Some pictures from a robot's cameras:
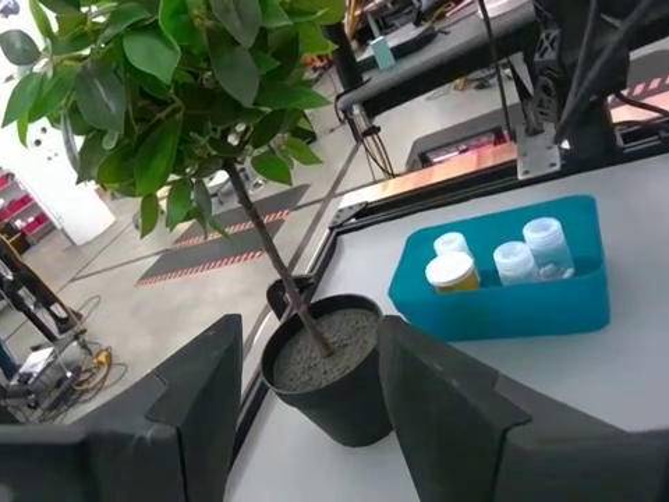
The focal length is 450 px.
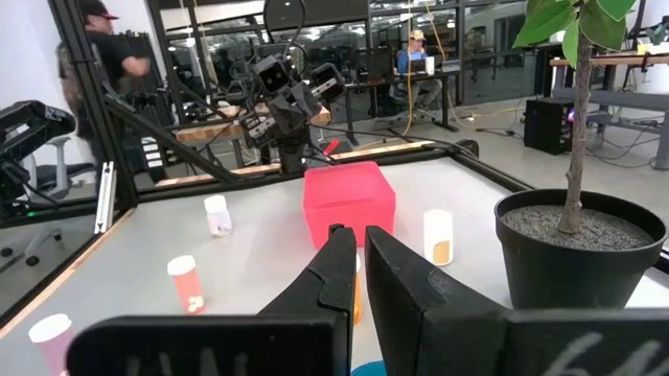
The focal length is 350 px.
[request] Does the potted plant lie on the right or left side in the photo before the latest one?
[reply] left
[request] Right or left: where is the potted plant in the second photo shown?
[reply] right
